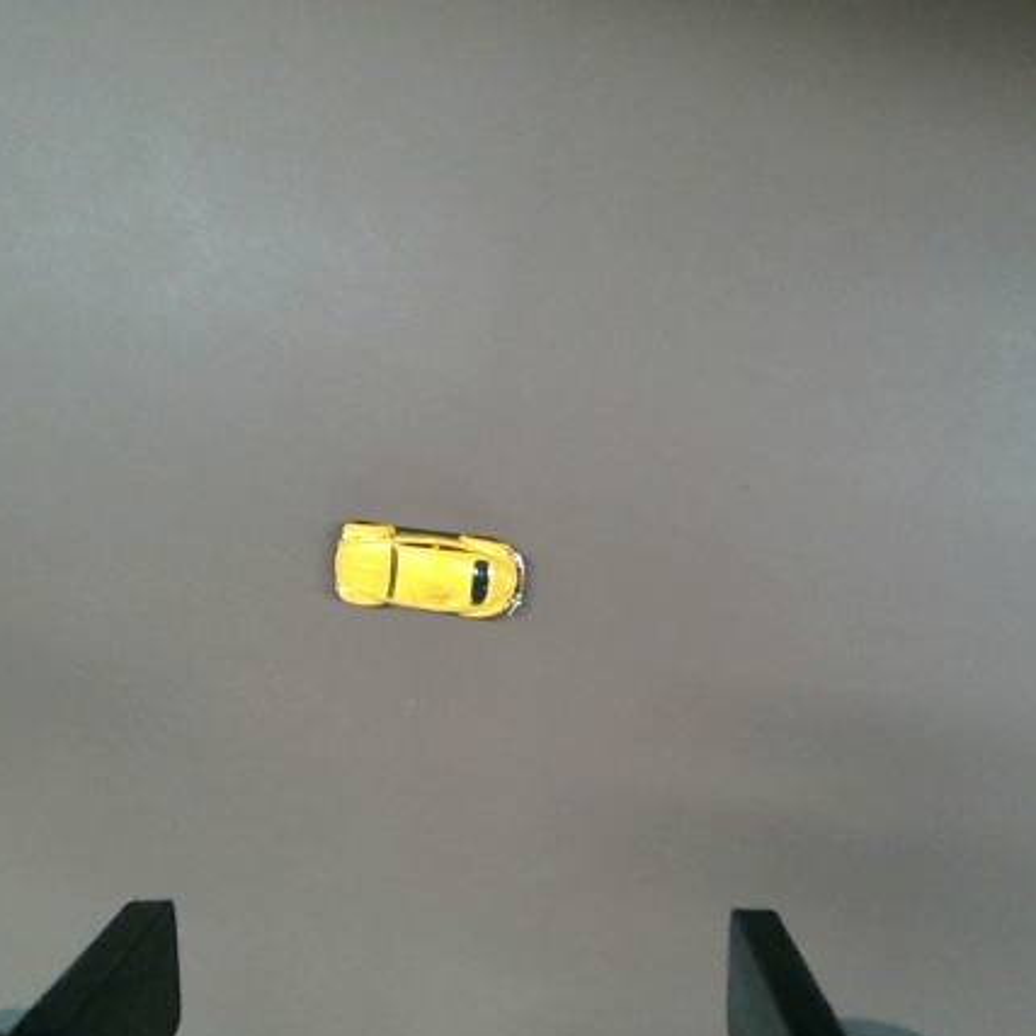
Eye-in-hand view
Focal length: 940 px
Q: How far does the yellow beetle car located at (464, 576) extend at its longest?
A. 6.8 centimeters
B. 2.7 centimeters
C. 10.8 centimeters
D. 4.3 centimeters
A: C
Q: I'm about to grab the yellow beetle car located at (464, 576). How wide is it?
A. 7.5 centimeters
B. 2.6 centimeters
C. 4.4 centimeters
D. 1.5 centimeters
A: C
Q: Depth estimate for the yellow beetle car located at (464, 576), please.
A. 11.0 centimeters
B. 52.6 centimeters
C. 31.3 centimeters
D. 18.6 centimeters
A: B
